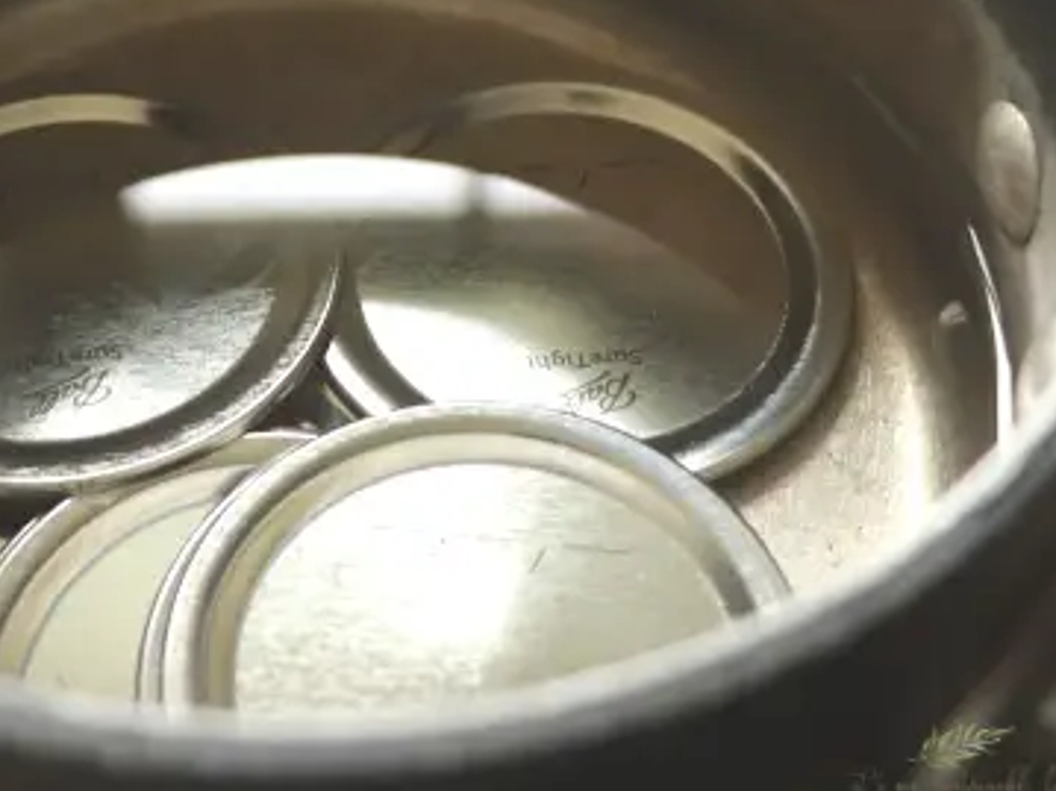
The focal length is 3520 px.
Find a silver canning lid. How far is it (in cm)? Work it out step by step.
Position in the image: (448, 566)
Endpoints: (154, 613), (742, 524)
Span in pixels = √((742 − 154)² + (613 − 524)²) = 595 px
True span ≈ 6.3 cm
Depth = focal length × true span ÷ span in pixels = 3520 × 6.3 ÷ 595 = 37.3 cm
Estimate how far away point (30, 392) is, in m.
0.409
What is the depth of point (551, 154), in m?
0.434
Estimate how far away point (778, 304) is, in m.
0.415
